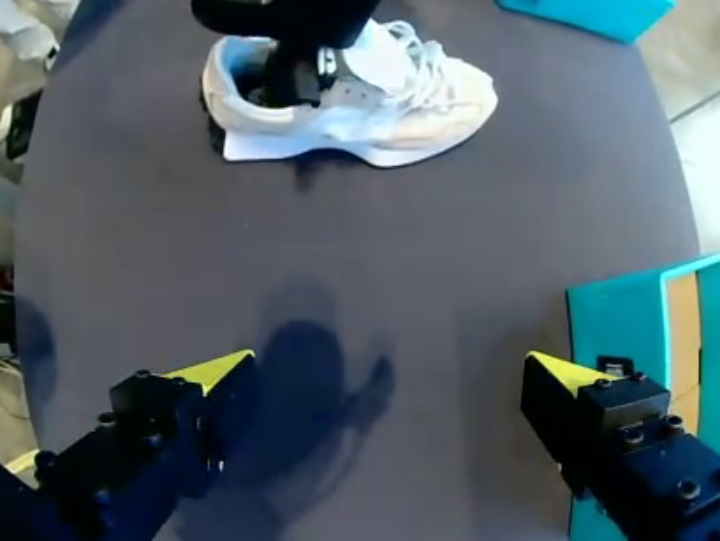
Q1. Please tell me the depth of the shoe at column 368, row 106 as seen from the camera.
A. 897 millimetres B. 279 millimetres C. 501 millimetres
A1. B.

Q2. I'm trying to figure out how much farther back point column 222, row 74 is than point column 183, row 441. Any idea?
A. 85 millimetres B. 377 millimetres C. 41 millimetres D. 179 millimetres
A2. D.

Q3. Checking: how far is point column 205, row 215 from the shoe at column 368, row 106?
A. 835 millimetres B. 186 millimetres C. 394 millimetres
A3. B.

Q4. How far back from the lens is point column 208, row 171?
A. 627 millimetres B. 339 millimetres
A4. B.

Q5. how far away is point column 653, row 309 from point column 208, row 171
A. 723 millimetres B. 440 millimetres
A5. B.

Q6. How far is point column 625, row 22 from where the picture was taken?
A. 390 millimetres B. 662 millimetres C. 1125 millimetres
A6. A.

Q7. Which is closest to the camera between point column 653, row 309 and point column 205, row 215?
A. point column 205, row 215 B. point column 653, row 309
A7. B.

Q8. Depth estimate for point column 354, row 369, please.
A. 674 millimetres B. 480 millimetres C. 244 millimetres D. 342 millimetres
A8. D.

